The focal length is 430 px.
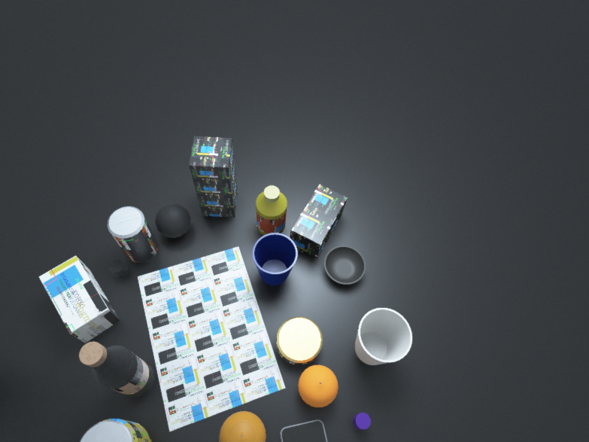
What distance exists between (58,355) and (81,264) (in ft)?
0.55

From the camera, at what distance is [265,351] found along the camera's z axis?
0.80 metres

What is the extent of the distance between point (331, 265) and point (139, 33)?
2.797 feet

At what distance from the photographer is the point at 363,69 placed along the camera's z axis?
3.856 ft

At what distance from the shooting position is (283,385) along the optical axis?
0.78 metres

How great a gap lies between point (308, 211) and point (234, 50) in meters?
0.59

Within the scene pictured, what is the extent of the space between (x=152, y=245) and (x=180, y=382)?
0.876ft

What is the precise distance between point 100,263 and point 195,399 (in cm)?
33.4

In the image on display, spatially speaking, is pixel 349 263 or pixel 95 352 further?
pixel 349 263

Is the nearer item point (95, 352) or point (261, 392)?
point (95, 352)

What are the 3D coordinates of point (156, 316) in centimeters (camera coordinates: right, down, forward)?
(-26.6, 18.4, 82.1)

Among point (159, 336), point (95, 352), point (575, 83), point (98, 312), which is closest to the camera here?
point (95, 352)

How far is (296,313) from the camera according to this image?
84.1cm

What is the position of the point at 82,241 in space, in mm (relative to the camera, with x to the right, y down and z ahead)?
(-440, 42, 886)

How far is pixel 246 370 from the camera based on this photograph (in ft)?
2.57

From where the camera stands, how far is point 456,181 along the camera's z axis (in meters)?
1.02

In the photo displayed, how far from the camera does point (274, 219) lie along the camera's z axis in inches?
33.41

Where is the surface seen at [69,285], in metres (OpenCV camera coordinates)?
(-0.403, 0.116, 0.766)

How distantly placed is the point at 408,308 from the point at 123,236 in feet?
1.84

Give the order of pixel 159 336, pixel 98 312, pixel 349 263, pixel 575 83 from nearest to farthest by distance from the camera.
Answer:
1. pixel 98 312
2. pixel 159 336
3. pixel 349 263
4. pixel 575 83

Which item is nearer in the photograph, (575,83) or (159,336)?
(159,336)

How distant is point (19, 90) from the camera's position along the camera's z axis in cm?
106.8

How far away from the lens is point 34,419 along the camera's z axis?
0.73 meters
